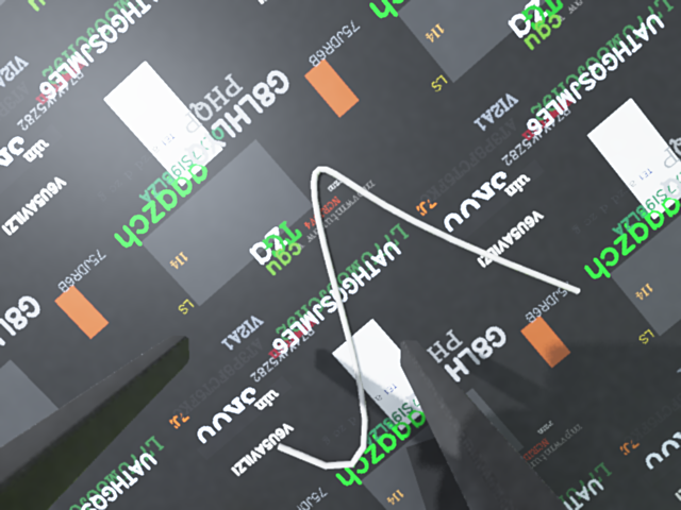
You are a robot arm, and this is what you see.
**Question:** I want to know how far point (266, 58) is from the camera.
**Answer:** Roughly 0.175 metres.

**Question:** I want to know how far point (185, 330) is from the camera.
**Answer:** 0.185 metres from the camera.

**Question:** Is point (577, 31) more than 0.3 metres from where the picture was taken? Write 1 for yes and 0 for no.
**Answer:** 0

